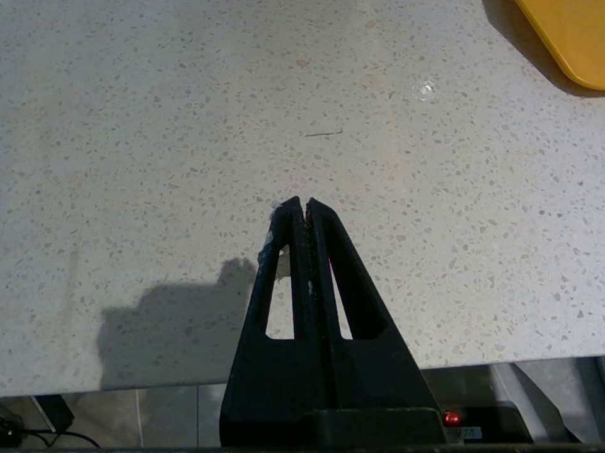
does the surface at (166, 84) exceed 40 centimetres in distance from the camera
[1] No
[2] Yes
Answer: 1
Is the surface at (242, 24) or is the surface at (103, 195) the farther one from the camera?
[1] the surface at (242, 24)
[2] the surface at (103, 195)
Answer: 1
Range to the tabletop at (51, 158)?
[1] 44 centimetres
[2] 140 centimetres
[3] 79 centimetres
[4] 25 centimetres
Answer: 4
How distant is the surface at (242, 24) from the tabletop at (51, 158)?
[1] 5 centimetres
[2] 11 centimetres
[3] 7 centimetres
[4] 16 centimetres
Answer: 4
Depth estimate for the surface at (493, 237), please.
[1] 26 centimetres
[2] 14 centimetres
Answer: 1
So how far is the surface at (344, 164) from the surface at (493, 237)?
[1] 16 centimetres
[2] 10 centimetres
Answer: 2
Range to the surface at (188, 203)?
[1] 25 centimetres
[2] 94 centimetres
[3] 48 centimetres
Answer: 1
I'd like the distance from the camera to the surface at (50, 245).
[1] 14 centimetres
[2] 61 centimetres
[3] 37 centimetres
[4] 23 centimetres
Answer: 4
